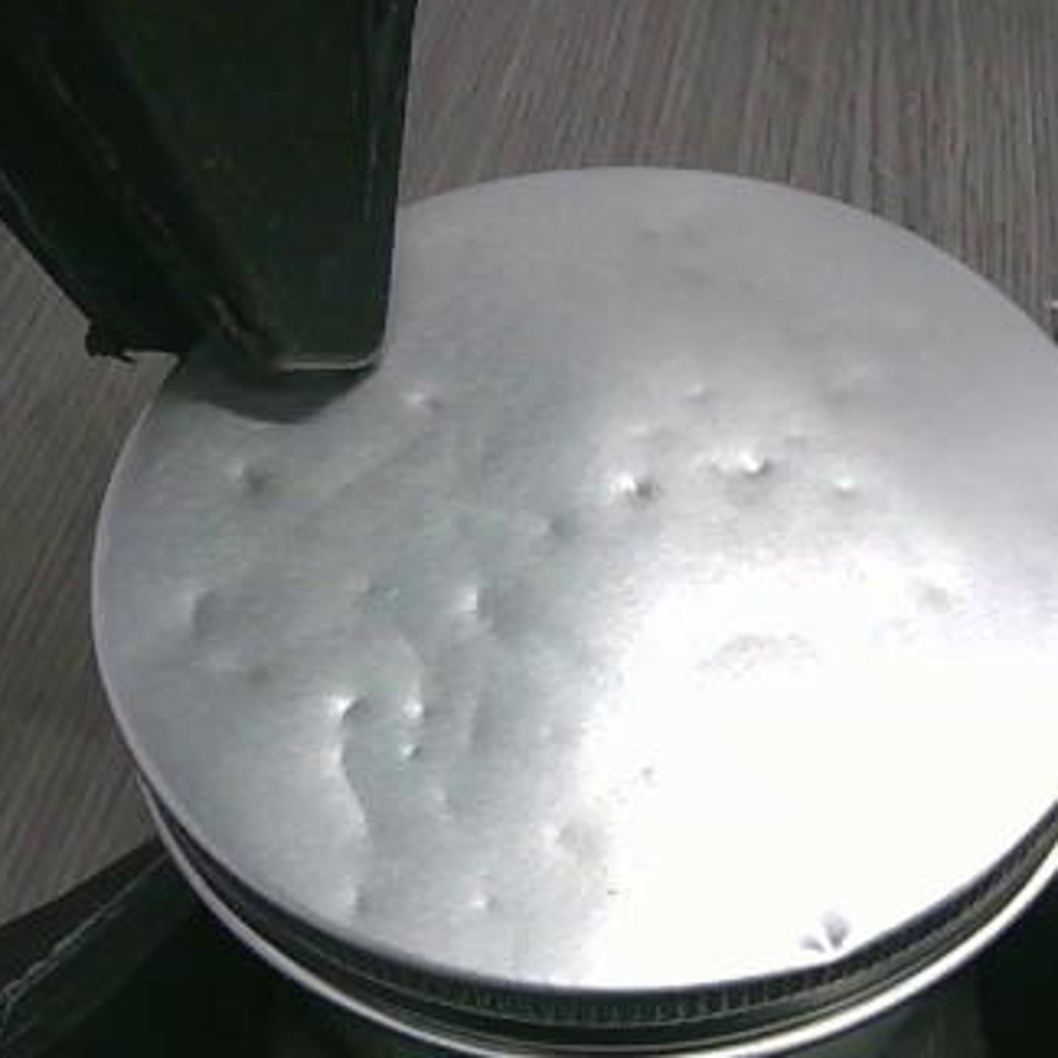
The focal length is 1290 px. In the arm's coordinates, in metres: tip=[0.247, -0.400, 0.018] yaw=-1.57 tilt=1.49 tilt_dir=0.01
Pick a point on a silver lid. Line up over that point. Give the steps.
Silver lid: at (641, 651)
Going straight down, the gripper lands at: (633, 830)
Gap right in the image ≈ 0.005 m
Gap up in the image ≈ -0.016 m (as if seen from straight overhead; perspective puts the point's pixel above the landing spot)
Image right, in the arm's axes = (cos(yaw), sin(yaw)) = (cos(-1.57), sin(-1.57)) = (0.001, -1.000)
Image up, in the arm's axes = (-sin(yaw), cos(yaw)) = (1.000, 0.001)
Move = gap right × image right + gap up × image up = 0.005 × (0.001, -1.000) + (-0.016) × (1.000, 0.001) = (-0.016, -0.005) m
Goal = tip + move = (0.247, -0.400) + (-0.016, -0.005) = (0.231, -0.405) m
Distance to move = √((-0.016)² + (-0.005)²) = 0.017 m
Lined up before the move (within 0.02 m)? 0.017 < 0.02, so yes
